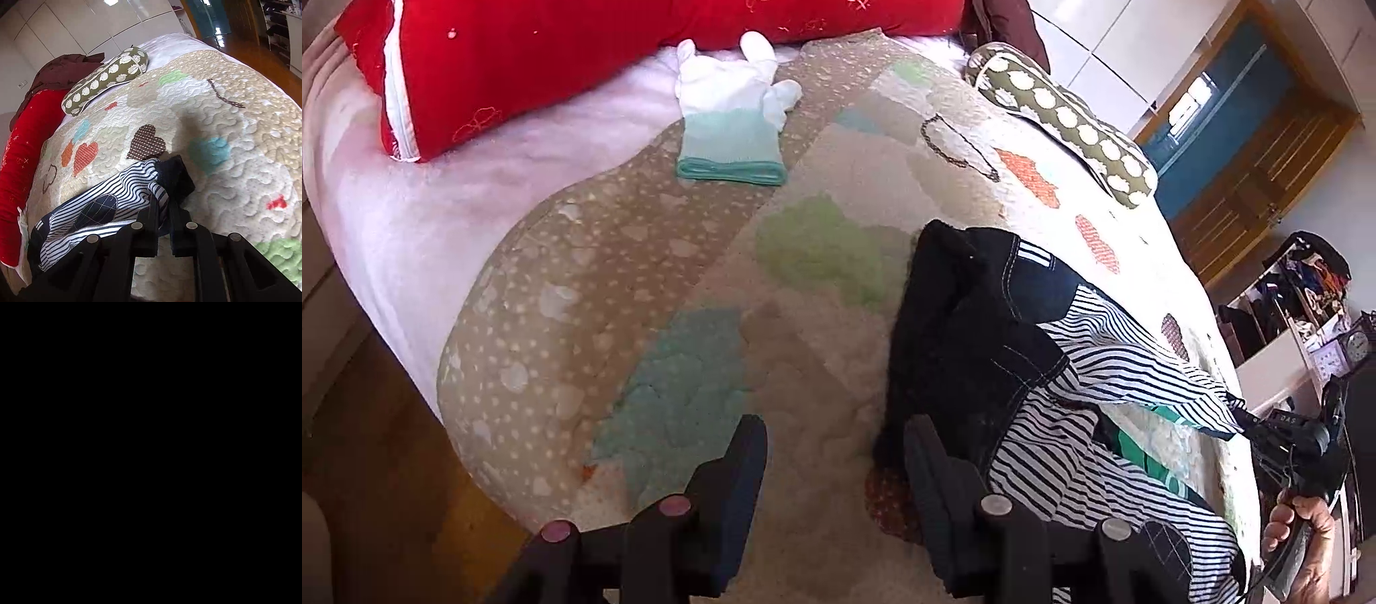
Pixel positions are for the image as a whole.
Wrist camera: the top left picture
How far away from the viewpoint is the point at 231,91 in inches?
7.98

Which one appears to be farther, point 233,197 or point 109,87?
point 109,87

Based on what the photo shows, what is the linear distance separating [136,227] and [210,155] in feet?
0.432

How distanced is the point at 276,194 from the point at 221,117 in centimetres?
13.0

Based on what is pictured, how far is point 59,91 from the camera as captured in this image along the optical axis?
26.04 inches

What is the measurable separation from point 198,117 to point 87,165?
24.2 centimetres

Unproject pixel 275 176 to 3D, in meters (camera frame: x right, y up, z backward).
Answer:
(0.135, -0.026, -0.109)

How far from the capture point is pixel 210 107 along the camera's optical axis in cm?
20.9

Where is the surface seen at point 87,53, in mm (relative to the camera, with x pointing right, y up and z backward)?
(-905, 1362, -1505)

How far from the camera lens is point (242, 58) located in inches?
46.94

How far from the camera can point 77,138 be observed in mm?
404

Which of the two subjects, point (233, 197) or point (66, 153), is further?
point (66, 153)

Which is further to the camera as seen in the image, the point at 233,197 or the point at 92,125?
the point at 92,125

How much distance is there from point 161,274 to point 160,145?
182 millimetres

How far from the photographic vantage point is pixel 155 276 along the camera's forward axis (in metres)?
0.115

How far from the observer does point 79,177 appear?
28.1 centimetres

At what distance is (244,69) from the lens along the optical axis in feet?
0.708
